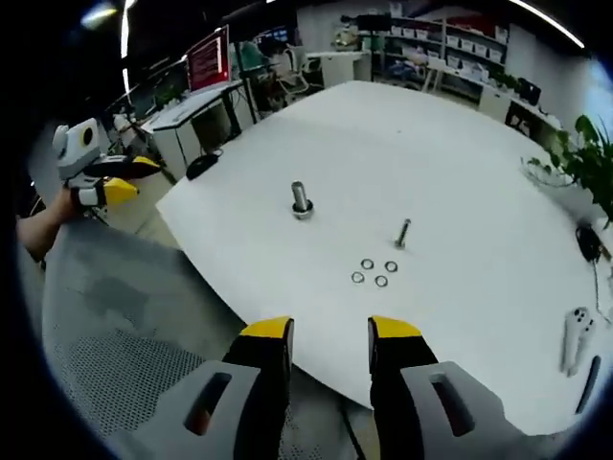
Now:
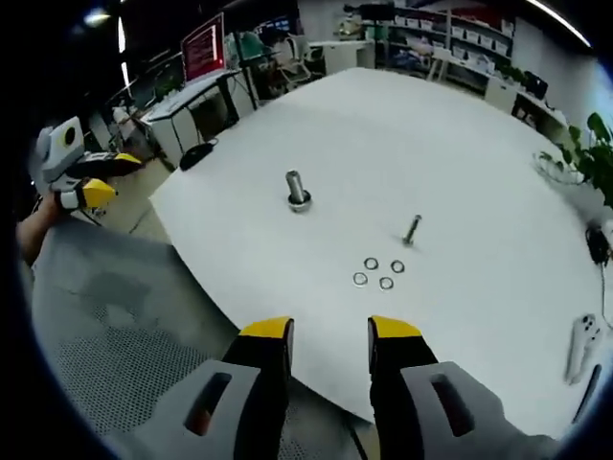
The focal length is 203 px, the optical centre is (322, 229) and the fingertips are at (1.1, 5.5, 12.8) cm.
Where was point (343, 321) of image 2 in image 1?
[342, 321]
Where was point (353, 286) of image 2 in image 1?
[351, 284]
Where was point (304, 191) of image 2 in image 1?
[307, 200]
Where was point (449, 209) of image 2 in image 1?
[439, 215]
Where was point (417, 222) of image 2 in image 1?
[407, 226]
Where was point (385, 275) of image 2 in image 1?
[380, 274]
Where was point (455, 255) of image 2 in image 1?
[444, 256]
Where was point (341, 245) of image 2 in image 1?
[340, 249]
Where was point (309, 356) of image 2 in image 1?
[312, 353]
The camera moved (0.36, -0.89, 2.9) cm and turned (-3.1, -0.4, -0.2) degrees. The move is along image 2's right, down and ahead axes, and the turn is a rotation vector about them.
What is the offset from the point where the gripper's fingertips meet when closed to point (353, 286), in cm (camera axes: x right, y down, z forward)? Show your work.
Same point in image 1: (351, 284)
Lens distortion: small
Corrected for the turn = (351, 284) rotated by (3.1, 0.4, 0.2) degrees = (352, 273)
Shift in y = 273 - 286 = -13 px
Pixels from centre = 273 - 229 = 44 px
Depth = (focal length * move down - pixels from centre * move ahead) / shift = (203 * (-0.89) - 44 * 2.9) / (-13) = (-180.67 - 127.6) / (-13) = -308.27 / (-13) = 23.7 cm
Right of the camera: about 3.8 cm
Down from the camera: about 6.8 cm
Offset = (right, down, depth) - fingertips = (3.8, 6.8, 23.7) - (1.1, 5.5, 12.8) = (2.7, 1.3, 10.9) cm
Would the fingertips close on that exact spot? no
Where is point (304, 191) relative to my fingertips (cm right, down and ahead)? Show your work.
Same point in image 1: (307, 200)
Lens distortion: small
Corrected for the turn = (307, 200) rotated by (3.1, 0.4, 0.2) degrees = (308, 189)
Shift in x = 308 - 304 = 4 px, too small to triangulate
Depth: about 30.9 cm
Right of the camera: about -2.8 cm
Down from the camera: about -6.0 cm
Offset = (right, down, depth) - fingertips = (-2.8, -6.0, 30.9) - (1.1, 5.5, 12.8) = (-3.9, -11.5, 18.1) cm
Would the fingertips close on that exact spot? no
